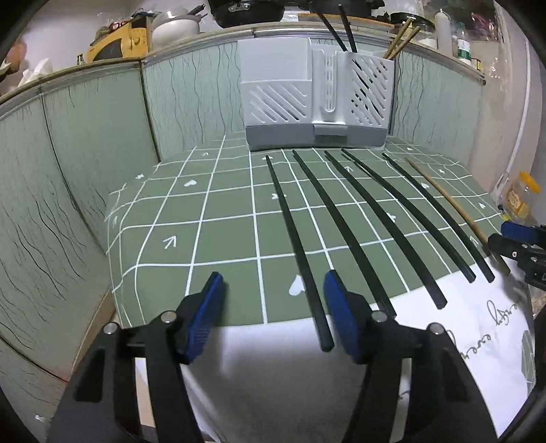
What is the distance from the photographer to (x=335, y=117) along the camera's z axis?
0.28 metres

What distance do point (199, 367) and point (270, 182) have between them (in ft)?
0.62

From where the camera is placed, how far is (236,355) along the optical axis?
0.09 meters

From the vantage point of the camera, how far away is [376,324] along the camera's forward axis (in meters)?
0.07

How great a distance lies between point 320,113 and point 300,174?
126 millimetres

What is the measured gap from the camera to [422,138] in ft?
1.85

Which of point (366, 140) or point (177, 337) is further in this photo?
point (366, 140)

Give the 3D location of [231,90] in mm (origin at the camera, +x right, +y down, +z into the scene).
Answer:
(-138, -449, 582)

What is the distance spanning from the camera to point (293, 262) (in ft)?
0.46

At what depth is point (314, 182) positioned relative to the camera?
219 mm

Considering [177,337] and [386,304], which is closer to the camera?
[177,337]

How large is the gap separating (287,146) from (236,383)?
0.30 meters

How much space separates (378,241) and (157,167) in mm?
310

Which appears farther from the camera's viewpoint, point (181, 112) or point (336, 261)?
point (181, 112)

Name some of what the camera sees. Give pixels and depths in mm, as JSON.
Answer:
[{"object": "tabletop", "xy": [205, 218], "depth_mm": 182}, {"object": "utensil holder", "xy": [316, 102], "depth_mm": 270}]

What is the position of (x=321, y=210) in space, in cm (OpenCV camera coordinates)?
(4.4, -1.4, 18.5)

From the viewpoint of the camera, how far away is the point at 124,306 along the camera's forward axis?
120mm

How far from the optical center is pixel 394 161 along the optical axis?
27.1 centimetres
